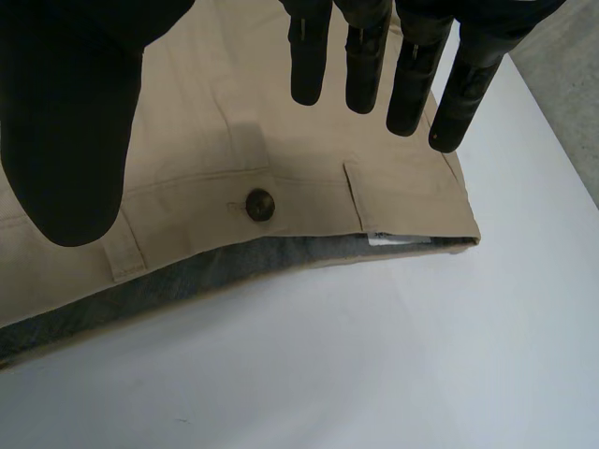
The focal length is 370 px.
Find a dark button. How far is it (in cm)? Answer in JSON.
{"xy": [258, 203], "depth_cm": 20.4}
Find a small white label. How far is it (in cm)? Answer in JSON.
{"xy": [377, 238], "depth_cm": 27.0}
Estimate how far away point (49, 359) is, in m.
0.14
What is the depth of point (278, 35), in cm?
28.7
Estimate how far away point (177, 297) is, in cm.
17.4
